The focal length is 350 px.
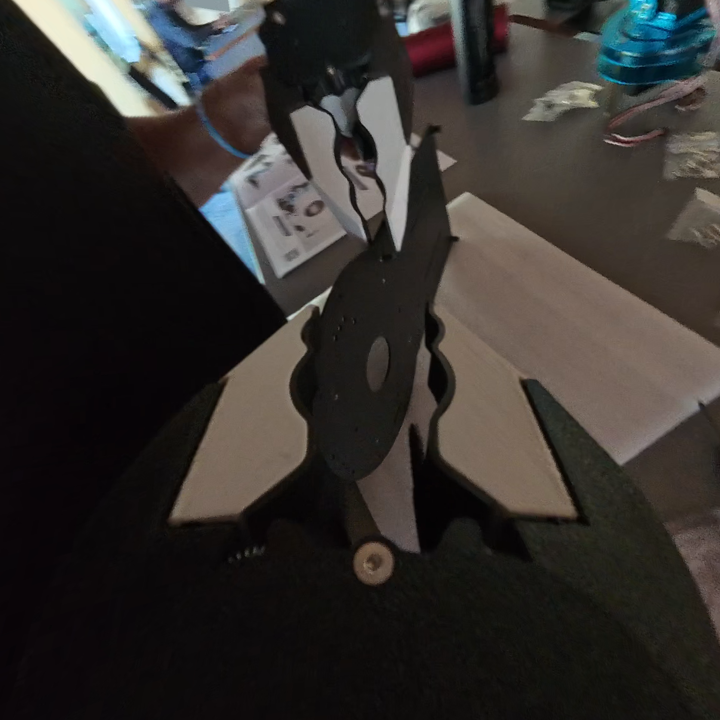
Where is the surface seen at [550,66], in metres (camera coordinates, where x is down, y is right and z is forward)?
(-0.426, 0.278, 0.466)

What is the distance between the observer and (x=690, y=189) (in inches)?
11.84

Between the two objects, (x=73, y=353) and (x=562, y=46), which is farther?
(x=562, y=46)

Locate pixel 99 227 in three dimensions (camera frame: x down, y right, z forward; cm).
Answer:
(-7.5, -14.6, 20.0)

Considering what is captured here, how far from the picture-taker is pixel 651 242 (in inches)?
11.52

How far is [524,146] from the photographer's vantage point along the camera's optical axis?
41.1 centimetres

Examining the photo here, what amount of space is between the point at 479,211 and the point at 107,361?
0.38 m

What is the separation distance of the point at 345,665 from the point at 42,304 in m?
0.21

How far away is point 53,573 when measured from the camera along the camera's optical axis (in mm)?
178

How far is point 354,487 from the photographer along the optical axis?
297mm

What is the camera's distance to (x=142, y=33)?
4030 millimetres

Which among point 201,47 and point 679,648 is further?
point 201,47

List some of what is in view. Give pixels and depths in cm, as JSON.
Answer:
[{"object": "person", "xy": [174, 32], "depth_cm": 317.5}, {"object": "tall dark cylinder", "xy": [474, 18], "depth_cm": 40.5}, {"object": "open booklet", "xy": [295, 219], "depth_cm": 52.3}]

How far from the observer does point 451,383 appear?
0.09 meters

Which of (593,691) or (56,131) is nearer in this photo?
(593,691)

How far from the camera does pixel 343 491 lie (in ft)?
0.98

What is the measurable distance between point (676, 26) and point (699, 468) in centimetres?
40.5
